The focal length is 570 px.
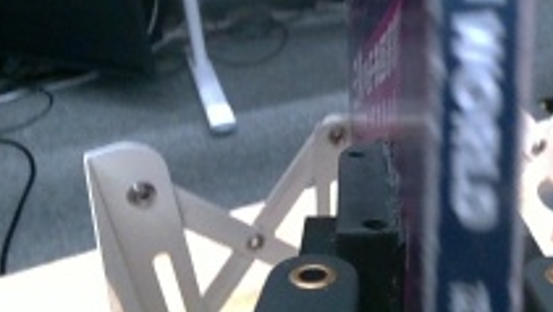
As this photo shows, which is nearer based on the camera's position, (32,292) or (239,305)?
(239,305)

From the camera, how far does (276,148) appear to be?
5.003 ft

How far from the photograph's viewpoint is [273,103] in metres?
1.692

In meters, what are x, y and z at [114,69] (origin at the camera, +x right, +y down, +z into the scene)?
(-0.451, -0.245, 1.672)

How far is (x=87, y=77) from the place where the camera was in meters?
1.872

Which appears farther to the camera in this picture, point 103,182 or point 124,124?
point 124,124

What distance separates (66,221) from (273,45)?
3.060 feet

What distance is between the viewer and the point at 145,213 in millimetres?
210

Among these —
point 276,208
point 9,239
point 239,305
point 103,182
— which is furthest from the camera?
point 9,239

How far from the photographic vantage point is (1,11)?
171.4cm

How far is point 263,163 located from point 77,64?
2.148 feet

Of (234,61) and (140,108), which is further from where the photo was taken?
(234,61)

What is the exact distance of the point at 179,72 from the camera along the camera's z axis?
1869 millimetres

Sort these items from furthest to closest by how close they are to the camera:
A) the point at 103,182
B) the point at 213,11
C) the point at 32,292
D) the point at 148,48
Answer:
the point at 213,11 → the point at 148,48 → the point at 32,292 → the point at 103,182

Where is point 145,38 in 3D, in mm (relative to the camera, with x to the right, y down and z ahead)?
(-341, -314, 1559)

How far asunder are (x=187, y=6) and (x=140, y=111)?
0.332 metres

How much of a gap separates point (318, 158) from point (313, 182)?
12mm

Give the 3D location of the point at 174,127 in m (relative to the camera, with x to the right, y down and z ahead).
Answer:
(-0.277, -0.081, 1.630)

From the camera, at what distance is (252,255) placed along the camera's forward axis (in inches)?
9.73

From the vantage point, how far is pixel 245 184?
141.5 centimetres

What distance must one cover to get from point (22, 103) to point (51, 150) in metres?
0.284

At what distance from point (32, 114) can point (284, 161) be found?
0.773 meters

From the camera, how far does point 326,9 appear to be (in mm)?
2179
